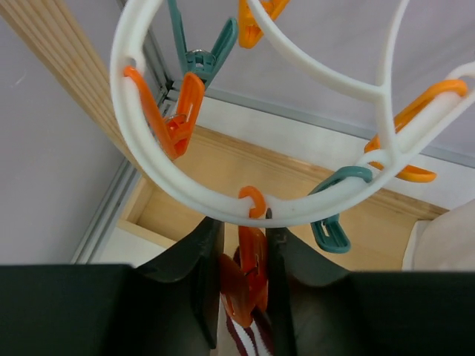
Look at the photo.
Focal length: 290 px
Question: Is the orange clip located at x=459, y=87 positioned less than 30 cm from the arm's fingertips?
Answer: Yes.

